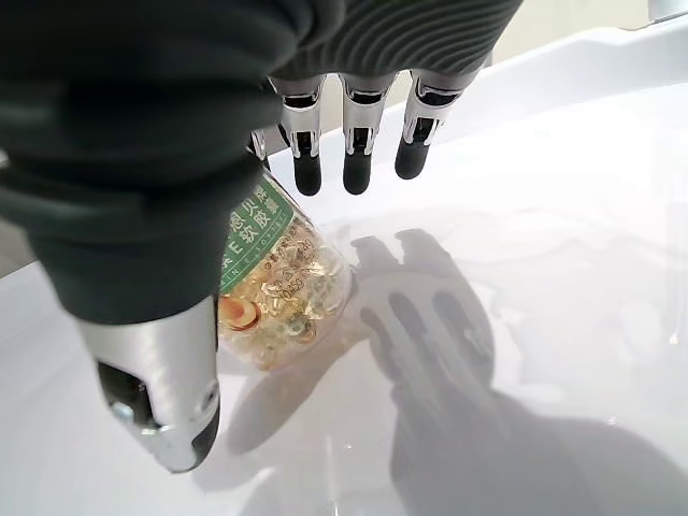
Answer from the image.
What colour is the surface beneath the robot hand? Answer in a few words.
White
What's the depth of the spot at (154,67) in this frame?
1.7 inches.
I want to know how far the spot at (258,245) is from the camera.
4.3 inches.
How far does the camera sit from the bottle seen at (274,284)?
4.5 inches.
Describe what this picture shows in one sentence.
A black and silver robotic hand is held beside a clear container with a green label and small golden items inside, on a shiny white surface with the hand's shadow falling across it.
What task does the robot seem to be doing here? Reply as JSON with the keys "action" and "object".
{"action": "reaching for or grasping", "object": "clear container with a green label"}
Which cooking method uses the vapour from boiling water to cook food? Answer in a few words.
Steaming
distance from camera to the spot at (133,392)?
2.7 inches.
